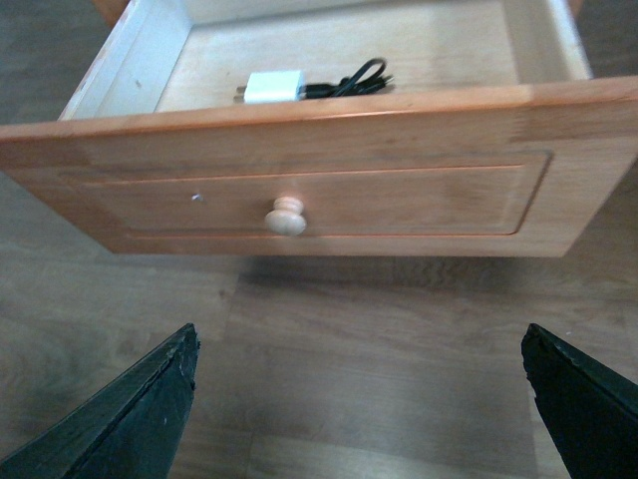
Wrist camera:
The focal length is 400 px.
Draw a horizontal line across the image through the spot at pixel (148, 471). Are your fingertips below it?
No.
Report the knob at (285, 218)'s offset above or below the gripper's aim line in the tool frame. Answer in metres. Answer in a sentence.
For the arm to point straight at the knob at (285, 218), its up/down shift in the end effector's frame is 0.038 m down.
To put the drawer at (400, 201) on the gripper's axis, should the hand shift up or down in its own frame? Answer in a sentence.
In gripper coordinates, pointing straight at the drawer at (400, 201) requires the gripper to move down.
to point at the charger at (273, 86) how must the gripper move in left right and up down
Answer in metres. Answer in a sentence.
Slide 0.049 m to the left and 0.016 m up.
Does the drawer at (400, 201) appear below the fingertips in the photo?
No.
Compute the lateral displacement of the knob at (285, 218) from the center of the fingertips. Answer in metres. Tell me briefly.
Estimate: 0.029 m to the left.
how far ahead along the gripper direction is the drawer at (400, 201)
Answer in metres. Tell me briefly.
The drawer at (400, 201): 0.145 m.
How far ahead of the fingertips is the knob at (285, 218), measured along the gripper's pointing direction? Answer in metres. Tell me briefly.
Something like 0.142 m.
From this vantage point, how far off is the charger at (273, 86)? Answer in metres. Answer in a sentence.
It's about 0.346 m away.
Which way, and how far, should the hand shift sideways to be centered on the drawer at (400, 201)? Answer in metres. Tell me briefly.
Roughly 0.040 m to the right for the drawer at (400, 201).
